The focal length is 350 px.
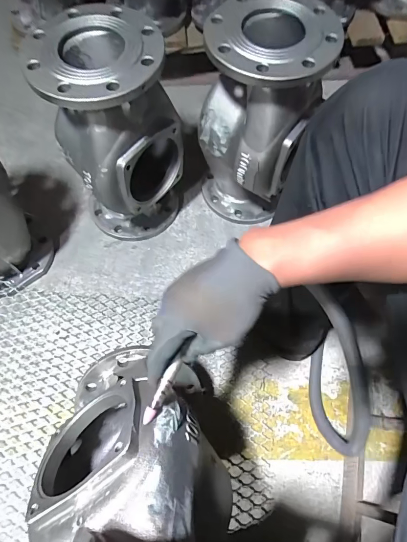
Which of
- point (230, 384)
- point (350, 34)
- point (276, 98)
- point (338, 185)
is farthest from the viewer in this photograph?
point (350, 34)

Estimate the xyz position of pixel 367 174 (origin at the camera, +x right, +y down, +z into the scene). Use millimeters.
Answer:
(167, -96, 366)

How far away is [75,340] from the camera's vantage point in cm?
71.0

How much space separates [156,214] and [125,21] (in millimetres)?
362

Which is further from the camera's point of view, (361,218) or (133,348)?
(133,348)

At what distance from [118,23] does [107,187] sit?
239 millimetres

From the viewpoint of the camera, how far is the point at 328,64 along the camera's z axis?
553 mm

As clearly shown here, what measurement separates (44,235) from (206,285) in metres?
0.640

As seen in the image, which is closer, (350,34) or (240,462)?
(240,462)

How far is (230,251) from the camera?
31.6cm

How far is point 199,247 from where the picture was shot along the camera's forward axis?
83.4cm

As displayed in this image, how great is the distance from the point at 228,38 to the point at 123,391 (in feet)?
1.754

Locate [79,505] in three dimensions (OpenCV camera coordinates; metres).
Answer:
(-0.119, 0.225, 0.308)

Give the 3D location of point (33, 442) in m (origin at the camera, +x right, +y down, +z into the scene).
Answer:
(-0.319, 0.322, 0.613)

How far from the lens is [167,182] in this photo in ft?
2.437

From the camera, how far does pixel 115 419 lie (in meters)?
0.502

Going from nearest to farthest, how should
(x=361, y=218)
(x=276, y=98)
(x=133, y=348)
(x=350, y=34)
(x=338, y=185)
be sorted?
(x=361, y=218) → (x=338, y=185) → (x=133, y=348) → (x=276, y=98) → (x=350, y=34)

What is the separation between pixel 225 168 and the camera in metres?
0.793

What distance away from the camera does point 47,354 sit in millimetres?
690

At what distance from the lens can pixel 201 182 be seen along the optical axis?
3.015 feet

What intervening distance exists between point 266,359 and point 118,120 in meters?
0.512

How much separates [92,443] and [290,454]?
367mm

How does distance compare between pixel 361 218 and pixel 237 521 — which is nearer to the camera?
pixel 361 218
